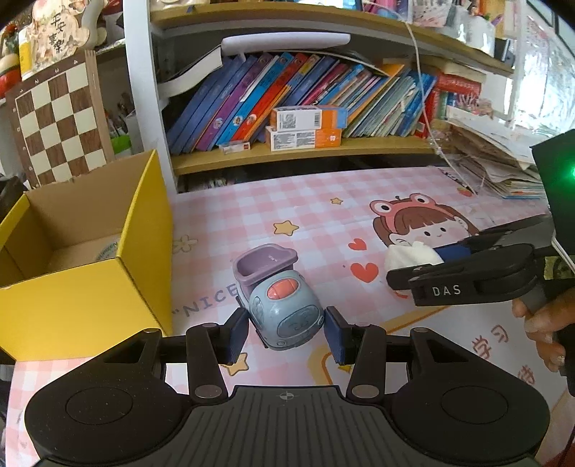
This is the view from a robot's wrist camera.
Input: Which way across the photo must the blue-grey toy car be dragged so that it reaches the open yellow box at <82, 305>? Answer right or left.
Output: left
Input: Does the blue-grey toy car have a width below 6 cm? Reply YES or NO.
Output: YES
